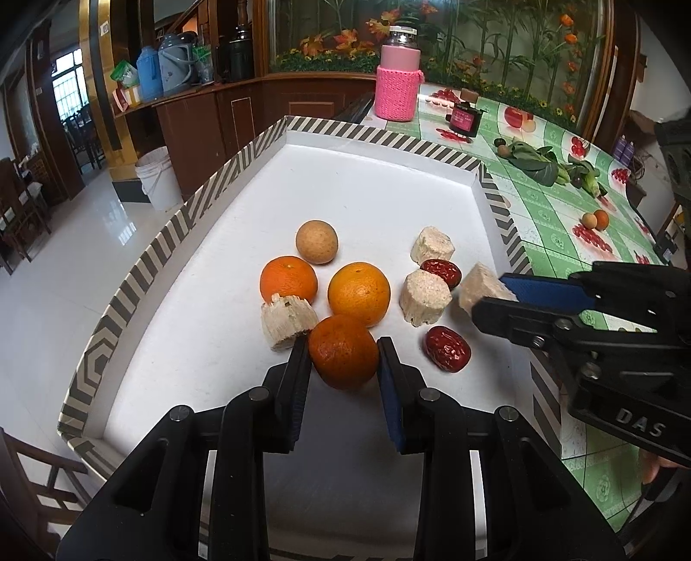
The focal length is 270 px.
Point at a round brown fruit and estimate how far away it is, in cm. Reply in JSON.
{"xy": [317, 241], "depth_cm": 15.3}
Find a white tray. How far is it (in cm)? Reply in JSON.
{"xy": [379, 181], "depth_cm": 24.0}
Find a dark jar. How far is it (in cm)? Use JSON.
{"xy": [465, 119], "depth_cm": 37.9}
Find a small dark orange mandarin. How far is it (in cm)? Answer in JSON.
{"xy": [341, 362], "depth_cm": 9.8}
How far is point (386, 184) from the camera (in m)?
0.24
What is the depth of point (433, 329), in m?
0.13
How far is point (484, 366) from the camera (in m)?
0.13
